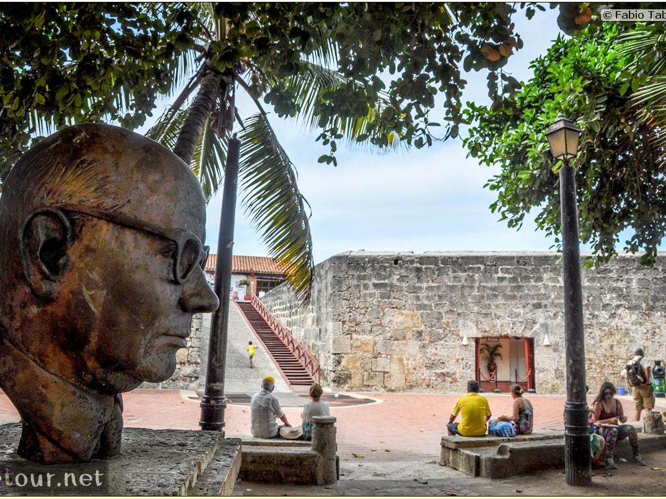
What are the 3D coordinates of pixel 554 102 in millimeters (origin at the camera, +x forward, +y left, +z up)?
(6838, -2715, 1807)

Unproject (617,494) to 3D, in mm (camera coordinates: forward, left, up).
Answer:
(5216, -2665, -2292)

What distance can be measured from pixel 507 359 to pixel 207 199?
13.5 meters

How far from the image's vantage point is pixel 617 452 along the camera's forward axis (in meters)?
6.97

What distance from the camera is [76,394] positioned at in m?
2.24

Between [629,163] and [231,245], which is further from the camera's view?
[629,163]

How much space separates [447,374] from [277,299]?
10.4 meters

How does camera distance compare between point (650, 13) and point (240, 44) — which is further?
point (240, 44)

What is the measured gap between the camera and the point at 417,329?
15440 mm

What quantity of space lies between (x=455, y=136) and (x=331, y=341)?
12.4 m

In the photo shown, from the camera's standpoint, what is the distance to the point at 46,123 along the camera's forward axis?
15.3 feet

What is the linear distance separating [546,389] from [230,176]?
1253 centimetres

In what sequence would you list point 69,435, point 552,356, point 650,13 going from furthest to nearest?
point 552,356 > point 650,13 > point 69,435

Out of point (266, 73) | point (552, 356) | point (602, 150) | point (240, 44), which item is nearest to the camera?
point (240, 44)

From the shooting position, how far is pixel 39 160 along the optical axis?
2.30 m

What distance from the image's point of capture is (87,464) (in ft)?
7.29

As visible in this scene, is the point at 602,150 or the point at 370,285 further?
the point at 370,285

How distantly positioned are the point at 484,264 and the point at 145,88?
42.2 feet

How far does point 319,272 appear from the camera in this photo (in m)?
17.4

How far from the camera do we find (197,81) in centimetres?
575

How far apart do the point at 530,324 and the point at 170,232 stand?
14745 millimetres

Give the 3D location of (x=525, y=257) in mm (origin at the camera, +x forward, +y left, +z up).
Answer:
(15685, -5429, -219)

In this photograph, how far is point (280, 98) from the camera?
339cm
